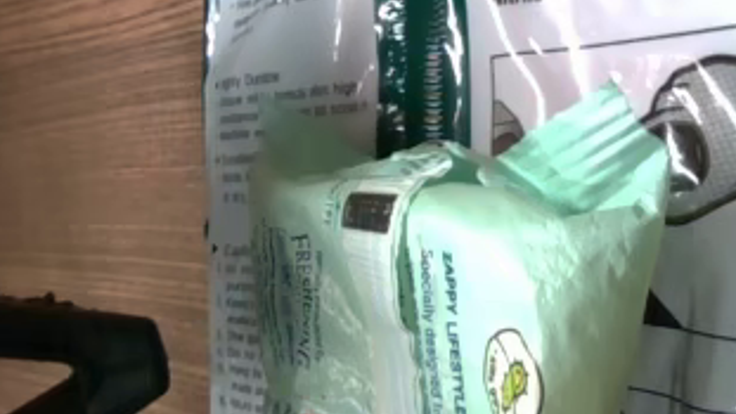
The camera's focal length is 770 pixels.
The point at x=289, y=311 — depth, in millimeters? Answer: 130 mm
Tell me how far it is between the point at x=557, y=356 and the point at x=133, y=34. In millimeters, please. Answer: 175 mm
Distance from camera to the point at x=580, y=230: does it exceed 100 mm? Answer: no
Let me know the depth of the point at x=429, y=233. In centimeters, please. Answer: 8.9 cm
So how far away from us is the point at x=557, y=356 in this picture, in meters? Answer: 0.076 m
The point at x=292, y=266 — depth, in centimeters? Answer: 12.7 cm
